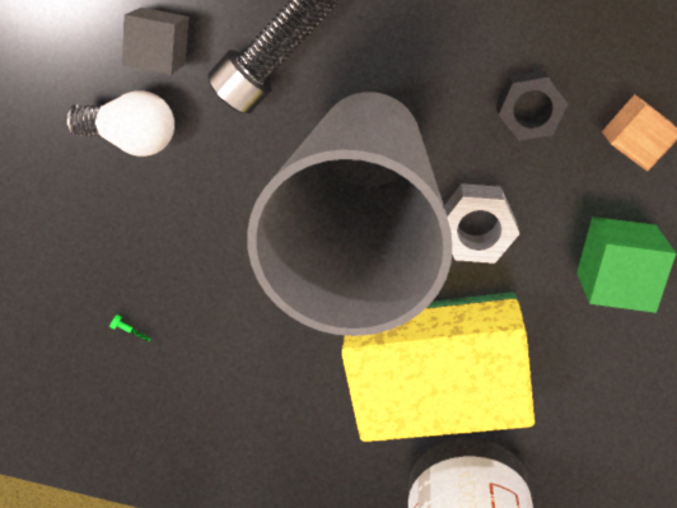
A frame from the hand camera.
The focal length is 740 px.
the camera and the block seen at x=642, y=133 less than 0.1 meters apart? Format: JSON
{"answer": false}

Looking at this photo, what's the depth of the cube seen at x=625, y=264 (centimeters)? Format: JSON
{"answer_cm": 32.8}

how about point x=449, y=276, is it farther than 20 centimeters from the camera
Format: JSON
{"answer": true}

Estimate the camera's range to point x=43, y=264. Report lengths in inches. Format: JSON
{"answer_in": 15.5}

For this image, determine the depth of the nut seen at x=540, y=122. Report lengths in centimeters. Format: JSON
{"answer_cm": 32.5}

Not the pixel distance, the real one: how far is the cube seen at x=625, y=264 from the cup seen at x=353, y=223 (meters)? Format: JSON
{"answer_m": 0.123}

